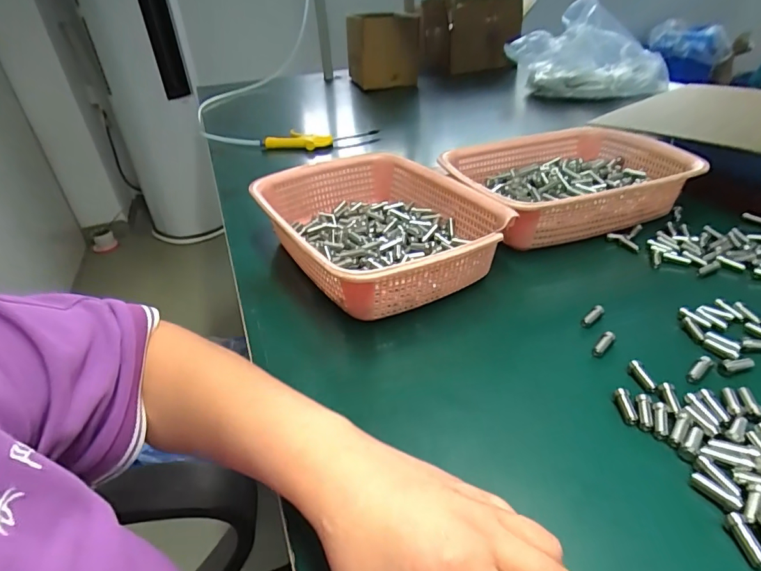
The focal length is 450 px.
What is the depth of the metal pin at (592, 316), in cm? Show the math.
Edges: (582, 326), (603, 307)
Real span ~ 2.7 cm
Span in pixels = sqrt((603 - 582)**2 + (326 - 307)**2) = 28 px
Distance from the camera = focal length * real span / span in pixels = 450 * 2.7 / 28 = 43.4 cm
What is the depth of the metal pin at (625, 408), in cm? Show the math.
Edges: (617, 388), (634, 425)
Real span ~ 3.0 cm
Span in pixels = sqrt((634 - 617)**2 + (425 - 388)**2) = 41 px
Distance from the camera = focal length * real span / span in pixels = 450 * 3.0 / 41 = 32.9 cm
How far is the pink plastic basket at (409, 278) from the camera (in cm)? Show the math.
Edges: (264, 212), (517, 214)
Real span ~ 29.8 cm
Span in pixels = sqrt((517 - 264)**2 + (214 - 212)**2) = 253 px
Distance from the camera = focal length * real span / span in pixels = 450 * 29.8 / 253 = 53.0 cm
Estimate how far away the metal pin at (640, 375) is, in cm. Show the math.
Edges: (630, 361), (653, 392)
Real span ~ 3.1 cm
Span in pixels = sqrt((653 - 630)**2 + (392 - 361)**2) = 39 px
Distance from the camera = focal length * real span / span in pixels = 450 * 3.1 / 39 = 35.8 cm
